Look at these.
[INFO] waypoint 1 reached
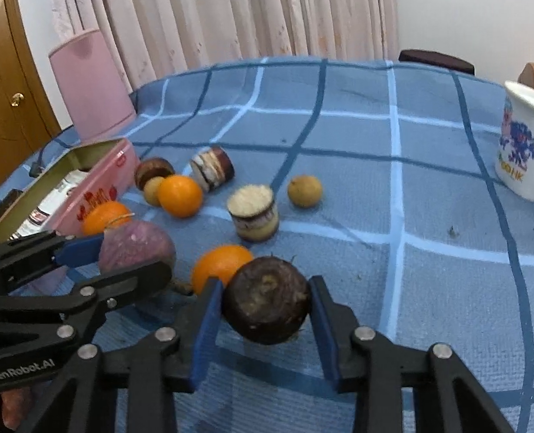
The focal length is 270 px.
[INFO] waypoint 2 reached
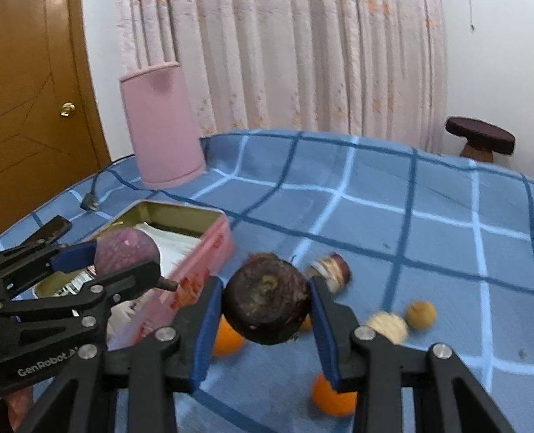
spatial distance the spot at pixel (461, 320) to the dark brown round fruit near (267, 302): 19.9cm
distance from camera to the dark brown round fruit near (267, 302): 10.5cm
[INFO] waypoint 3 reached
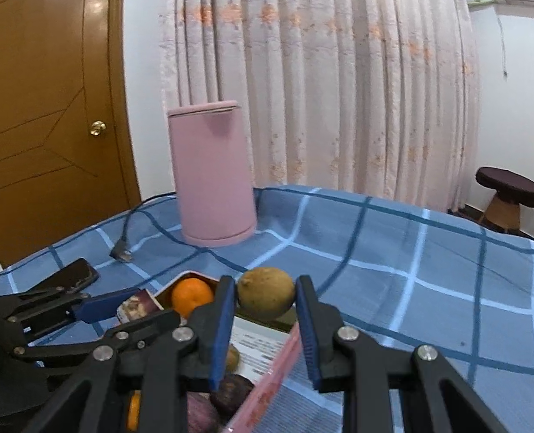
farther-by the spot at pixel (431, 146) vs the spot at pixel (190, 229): 117.3cm
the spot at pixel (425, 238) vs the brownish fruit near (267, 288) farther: The spot at pixel (425, 238)
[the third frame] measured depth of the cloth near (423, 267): 32.4cm
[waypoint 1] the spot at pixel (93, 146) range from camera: 30.2cm
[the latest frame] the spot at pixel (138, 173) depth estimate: 102.9cm
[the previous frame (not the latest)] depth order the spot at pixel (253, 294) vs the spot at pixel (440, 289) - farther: The spot at pixel (440, 289)
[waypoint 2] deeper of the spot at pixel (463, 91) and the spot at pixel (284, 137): The spot at pixel (463, 91)
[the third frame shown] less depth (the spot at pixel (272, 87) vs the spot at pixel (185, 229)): The spot at pixel (185, 229)
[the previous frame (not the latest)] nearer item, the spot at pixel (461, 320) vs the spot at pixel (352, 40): The spot at pixel (461, 320)
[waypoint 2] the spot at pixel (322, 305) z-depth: 9.6cm
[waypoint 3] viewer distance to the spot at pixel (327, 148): 125.4cm
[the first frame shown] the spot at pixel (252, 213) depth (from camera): 17.1cm
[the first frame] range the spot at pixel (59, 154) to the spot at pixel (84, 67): 20.8cm
